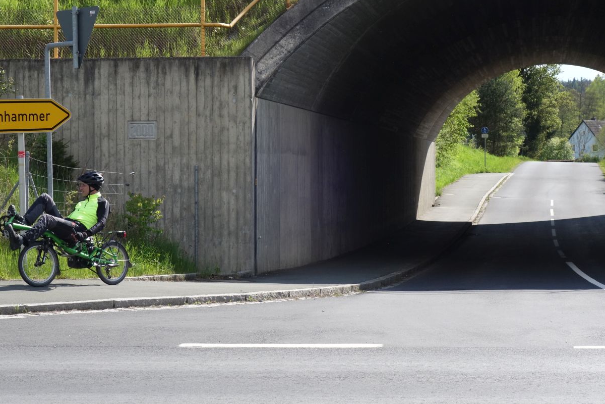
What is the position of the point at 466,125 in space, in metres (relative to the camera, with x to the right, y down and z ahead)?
(10.00, -4.67, 54.28)

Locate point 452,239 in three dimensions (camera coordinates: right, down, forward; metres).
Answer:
(4.41, 1.10, 26.10)

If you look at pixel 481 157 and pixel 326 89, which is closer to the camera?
pixel 326 89

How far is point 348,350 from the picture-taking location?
8.31m

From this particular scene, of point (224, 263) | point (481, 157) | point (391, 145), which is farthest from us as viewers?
point (481, 157)

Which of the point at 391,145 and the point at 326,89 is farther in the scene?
the point at 391,145

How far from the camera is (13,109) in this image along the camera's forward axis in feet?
43.4

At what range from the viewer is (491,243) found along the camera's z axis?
25.8 metres

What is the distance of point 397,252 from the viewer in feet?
72.1

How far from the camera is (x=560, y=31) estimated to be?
24.5m

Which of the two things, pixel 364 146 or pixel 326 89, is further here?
pixel 364 146

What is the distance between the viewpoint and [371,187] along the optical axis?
24107mm

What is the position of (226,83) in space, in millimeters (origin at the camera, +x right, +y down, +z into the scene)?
(-1307, -2032, 15181)

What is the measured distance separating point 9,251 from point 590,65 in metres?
23.6

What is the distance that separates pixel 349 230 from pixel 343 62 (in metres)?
5.26

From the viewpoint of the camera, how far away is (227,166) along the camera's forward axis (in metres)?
15.3

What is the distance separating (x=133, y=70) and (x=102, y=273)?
4.14 metres

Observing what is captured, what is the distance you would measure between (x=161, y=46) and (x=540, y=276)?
27.4 ft

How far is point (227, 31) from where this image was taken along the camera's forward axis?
16.5 meters

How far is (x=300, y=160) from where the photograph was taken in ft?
57.1

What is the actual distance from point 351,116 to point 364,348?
13531 mm

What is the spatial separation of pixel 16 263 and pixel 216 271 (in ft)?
11.0

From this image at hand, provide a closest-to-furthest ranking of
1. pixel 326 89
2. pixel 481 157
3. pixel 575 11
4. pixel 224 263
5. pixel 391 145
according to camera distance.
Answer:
pixel 224 263, pixel 326 89, pixel 575 11, pixel 391 145, pixel 481 157
